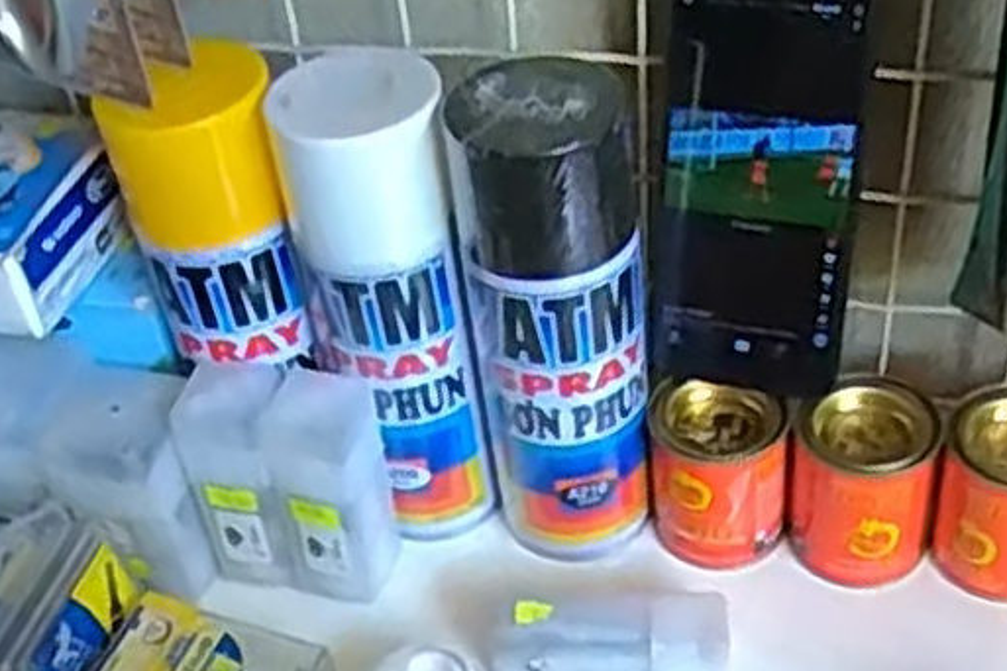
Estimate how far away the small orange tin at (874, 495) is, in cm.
54.1
